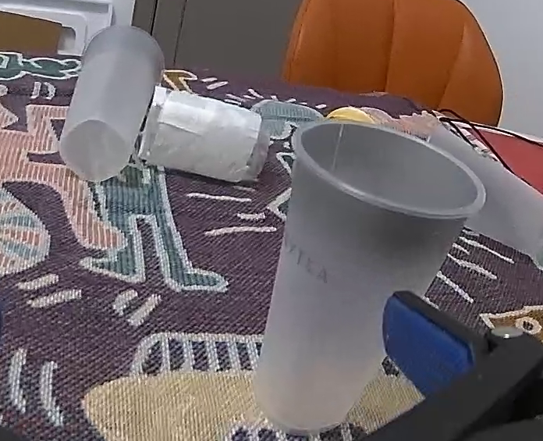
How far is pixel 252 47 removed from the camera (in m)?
1.896

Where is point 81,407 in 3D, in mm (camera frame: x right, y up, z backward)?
(-88, -91, -258)

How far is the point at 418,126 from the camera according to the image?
0.717 meters

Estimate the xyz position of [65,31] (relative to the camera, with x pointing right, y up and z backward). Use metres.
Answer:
(-0.640, 0.589, -1.674)

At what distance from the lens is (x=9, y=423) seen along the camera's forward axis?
23.4 cm

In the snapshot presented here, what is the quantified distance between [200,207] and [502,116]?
112.9cm

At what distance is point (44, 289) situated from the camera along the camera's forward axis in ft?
1.032

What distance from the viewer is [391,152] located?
0.258m

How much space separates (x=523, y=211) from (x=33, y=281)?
1.364 ft

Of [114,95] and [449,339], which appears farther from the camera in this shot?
[114,95]

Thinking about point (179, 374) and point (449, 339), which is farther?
point (179, 374)

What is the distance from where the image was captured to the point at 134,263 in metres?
0.364

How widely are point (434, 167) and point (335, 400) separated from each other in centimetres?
11.6

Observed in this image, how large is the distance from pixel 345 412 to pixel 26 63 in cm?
53.1

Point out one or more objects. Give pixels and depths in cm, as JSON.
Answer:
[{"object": "white-wrapped bottle", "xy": [202, 133], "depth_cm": 45.2}, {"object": "orange chair", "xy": [393, 44], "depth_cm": 104.1}]

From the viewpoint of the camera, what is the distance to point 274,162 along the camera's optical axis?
53.2 centimetres

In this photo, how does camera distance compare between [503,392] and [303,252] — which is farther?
[303,252]

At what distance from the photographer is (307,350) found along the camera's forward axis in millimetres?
249
